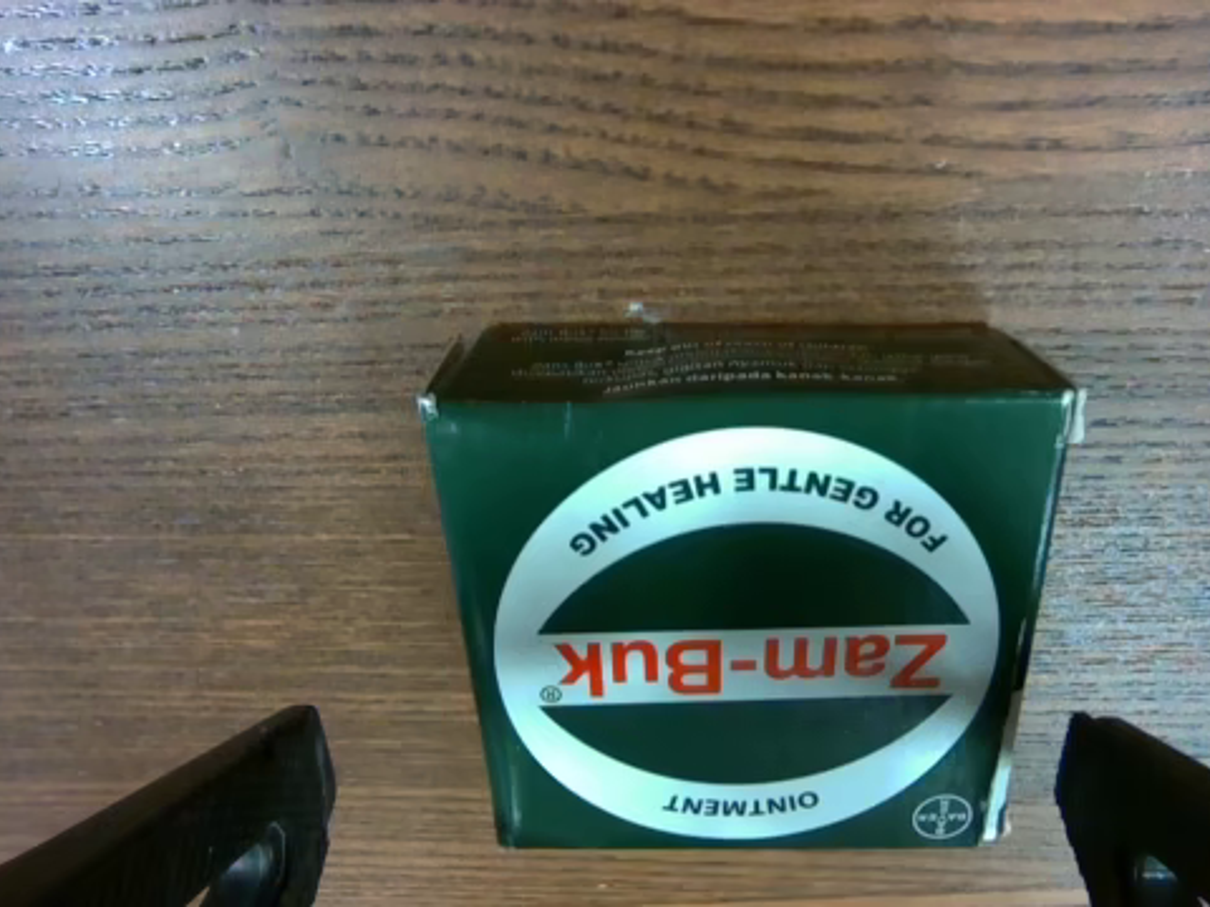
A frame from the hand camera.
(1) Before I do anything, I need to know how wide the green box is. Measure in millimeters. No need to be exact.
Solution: 63 millimetres
